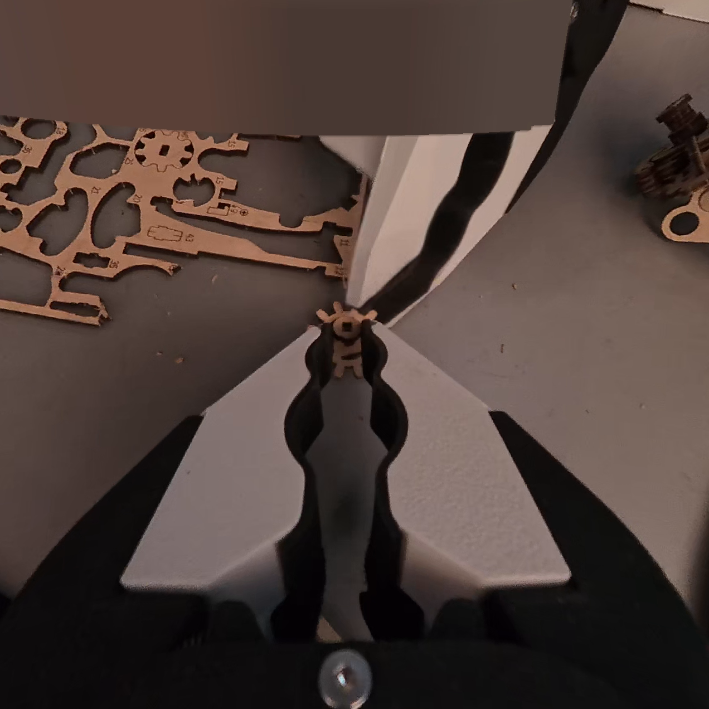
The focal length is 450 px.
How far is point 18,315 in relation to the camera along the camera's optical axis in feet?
0.52

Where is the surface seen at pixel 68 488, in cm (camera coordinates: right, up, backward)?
(-9.0, -4.3, -14.0)

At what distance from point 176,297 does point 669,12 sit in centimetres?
32.5

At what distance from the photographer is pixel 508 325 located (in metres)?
0.18

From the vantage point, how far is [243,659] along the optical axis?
5.1 cm

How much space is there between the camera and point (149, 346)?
161 mm

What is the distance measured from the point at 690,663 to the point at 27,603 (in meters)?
0.09

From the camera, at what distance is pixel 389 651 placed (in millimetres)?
51

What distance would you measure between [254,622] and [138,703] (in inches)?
0.58

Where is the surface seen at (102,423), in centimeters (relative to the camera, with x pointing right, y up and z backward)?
(-8.4, -2.4, -14.9)

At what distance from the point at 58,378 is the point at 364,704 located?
0.492 feet

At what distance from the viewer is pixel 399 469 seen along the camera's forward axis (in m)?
0.08

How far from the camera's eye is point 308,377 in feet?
0.35

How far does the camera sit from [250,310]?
0.560 feet

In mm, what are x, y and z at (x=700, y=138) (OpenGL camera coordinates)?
(140, 87, -185)

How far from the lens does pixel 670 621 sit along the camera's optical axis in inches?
2.30
